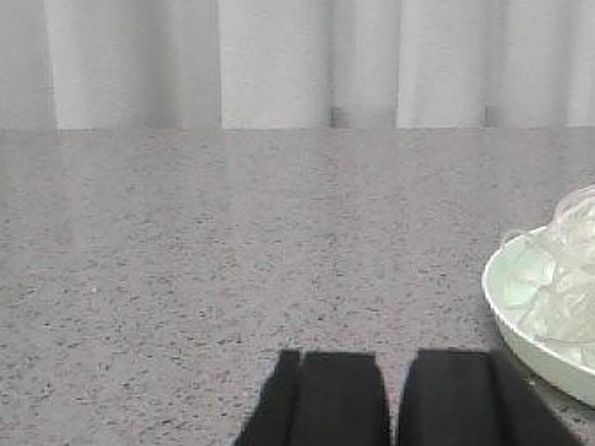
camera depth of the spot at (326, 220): 508 mm.
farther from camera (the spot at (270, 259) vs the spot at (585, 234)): The spot at (270, 259).
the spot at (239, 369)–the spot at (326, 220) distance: 178 mm.
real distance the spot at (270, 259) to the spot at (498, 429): 357 mm.
